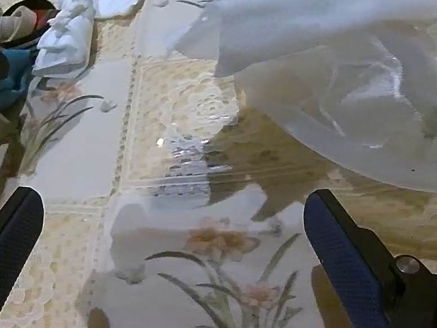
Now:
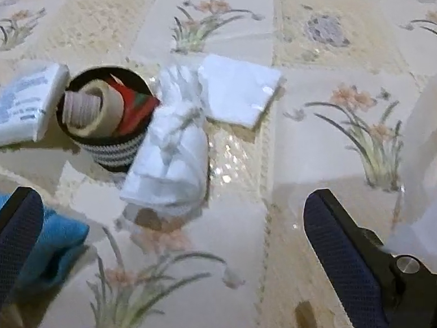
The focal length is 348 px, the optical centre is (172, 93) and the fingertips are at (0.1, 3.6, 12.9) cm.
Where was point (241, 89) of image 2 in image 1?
out of view
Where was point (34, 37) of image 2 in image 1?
out of view
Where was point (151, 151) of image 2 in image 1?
[49, 34]
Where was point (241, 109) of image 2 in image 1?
[120, 6]
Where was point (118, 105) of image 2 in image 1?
[32, 18]
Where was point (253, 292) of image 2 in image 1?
[121, 111]
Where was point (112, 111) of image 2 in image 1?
[27, 21]
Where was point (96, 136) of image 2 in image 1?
[16, 38]
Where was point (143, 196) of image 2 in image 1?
[45, 64]
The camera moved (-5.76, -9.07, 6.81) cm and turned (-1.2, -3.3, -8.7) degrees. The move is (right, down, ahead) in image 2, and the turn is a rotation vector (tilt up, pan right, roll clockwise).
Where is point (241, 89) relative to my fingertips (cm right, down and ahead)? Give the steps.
Same point in image 1: out of view, so can't triangulate
Depth ~ 21.9 cm
Right of the camera ~ 4.5 cm
Down from the camera ~ -0.3 cm
Offset = (right, down, depth) - fingertips = (4.5, -0.3, 21.9) - (0.1, 3.6, 12.9) = (4.4, -3.9, 9.0) cm
Between the fingers? no
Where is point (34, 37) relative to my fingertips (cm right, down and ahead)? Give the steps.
Same point in image 1: out of view, so can't triangulate
Depth ~ 31.9 cm
Right of the camera ~ -13.5 cm
Down from the camera ~ -5.5 cm
Offset = (right, down, depth) - fingertips = (-13.5, -5.5, 31.9) - (0.1, 3.6, 12.9) = (-13.6, -9.1, 19.0) cm
Between the fingers? no
